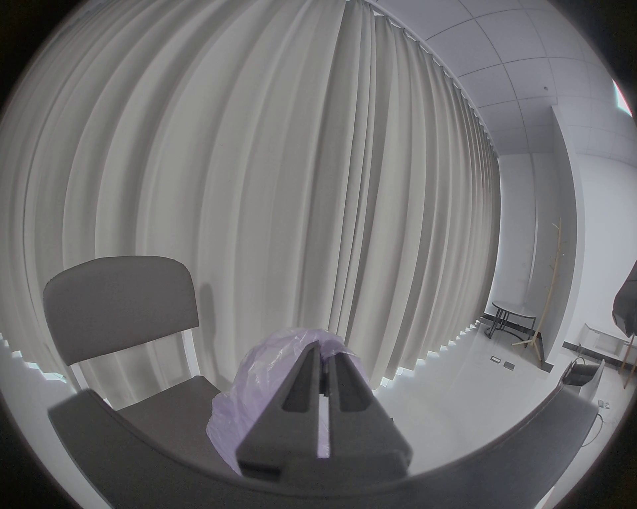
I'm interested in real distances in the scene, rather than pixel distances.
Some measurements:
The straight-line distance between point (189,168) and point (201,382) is 25.9 inches.
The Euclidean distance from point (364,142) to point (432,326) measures 53.4 inches.
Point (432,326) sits 44.8 inches from the camera.
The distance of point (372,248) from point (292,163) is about 18.2 inches.
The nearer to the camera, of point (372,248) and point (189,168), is point (189,168).
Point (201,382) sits 15.1 inches from the camera.
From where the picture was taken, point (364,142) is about 22.3 inches away.
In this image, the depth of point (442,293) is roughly 43.4 inches.
